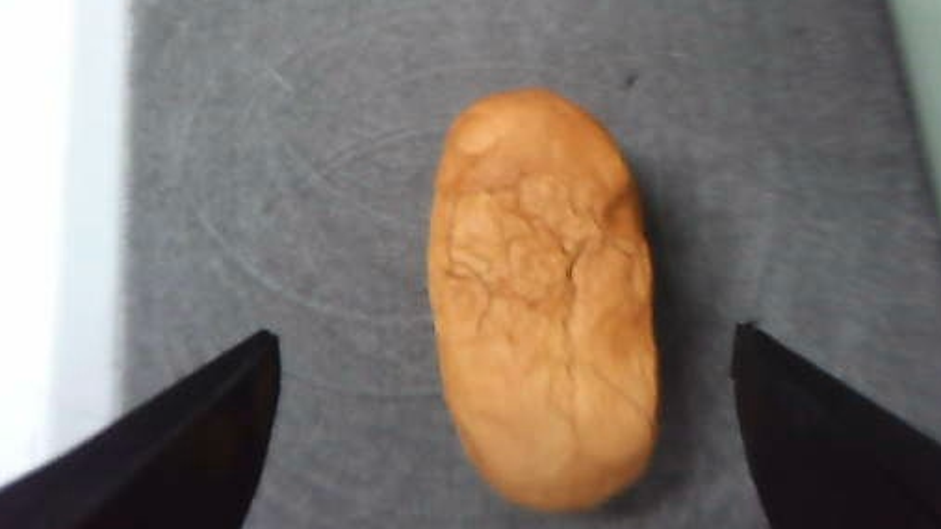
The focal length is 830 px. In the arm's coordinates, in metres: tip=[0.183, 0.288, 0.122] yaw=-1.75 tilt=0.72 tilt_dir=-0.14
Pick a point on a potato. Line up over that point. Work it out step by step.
Potato: pixel (537, 245)
Going straight down, the gripper lands at: (515, 386)
Error right in the image ≈ 0.005 m
Error up in the image ≈ 0.029 m
Image right, in the arm's axes = (cos(yaw), sin(yaw)) = (cos(-1.75), sin(-1.75)) = (-0.178, -0.984)
Image up, in the arm's axes = (-sin(yaw), cos(yaw)) = (0.984, -0.178)
Move = error right * image right + error up * image up = 0.005 * (-0.178, -0.984) + 0.029 * (0.984, -0.178) = (0.028, -0.010) m
Target = tip + move = (0.183, 0.288) + (0.028, -0.010) = (0.211, 0.278) m
Distance to move = sqrt(0.028^2 + (-0.010)^2) = 0.030 m
Lined up already (within 0.02 m)? 0.030 >= 0.02, so no
